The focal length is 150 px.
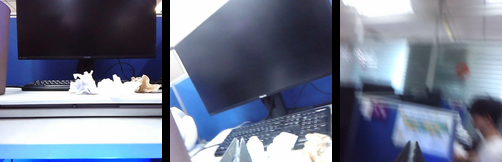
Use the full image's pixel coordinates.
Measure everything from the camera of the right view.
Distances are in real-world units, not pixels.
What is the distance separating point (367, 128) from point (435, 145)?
15.48 inches

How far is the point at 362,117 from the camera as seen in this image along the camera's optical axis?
0.886 meters

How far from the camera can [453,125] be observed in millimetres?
748

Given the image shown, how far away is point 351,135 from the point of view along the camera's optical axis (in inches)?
35.24

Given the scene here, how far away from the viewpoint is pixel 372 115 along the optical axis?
0.870 metres

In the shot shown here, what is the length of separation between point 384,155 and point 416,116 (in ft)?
0.907

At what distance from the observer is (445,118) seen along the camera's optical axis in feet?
2.497

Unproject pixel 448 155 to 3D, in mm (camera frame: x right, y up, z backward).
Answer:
(135, -366, -747)

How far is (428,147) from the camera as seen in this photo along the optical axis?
0.775 m

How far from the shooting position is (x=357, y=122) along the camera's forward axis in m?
0.892

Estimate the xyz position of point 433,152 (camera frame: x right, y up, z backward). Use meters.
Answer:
(0.065, -0.357, -0.766)

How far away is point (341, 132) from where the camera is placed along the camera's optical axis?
86.1 cm

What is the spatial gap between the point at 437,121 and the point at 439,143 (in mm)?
106

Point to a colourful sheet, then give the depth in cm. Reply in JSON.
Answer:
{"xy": [423, 130], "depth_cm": 78.7}

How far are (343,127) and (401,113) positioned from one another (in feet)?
1.093
